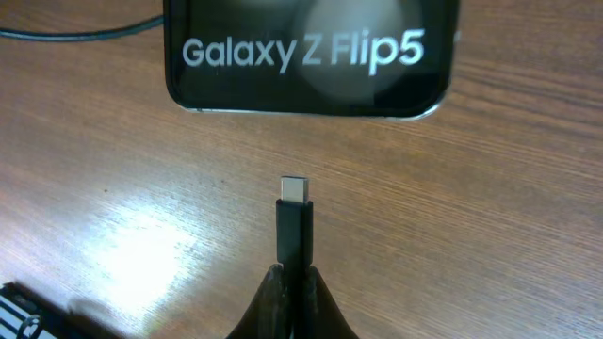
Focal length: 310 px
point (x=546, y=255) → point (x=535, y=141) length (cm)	8
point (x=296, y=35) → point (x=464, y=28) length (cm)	21
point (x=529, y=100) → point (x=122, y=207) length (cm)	39
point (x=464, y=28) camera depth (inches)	9
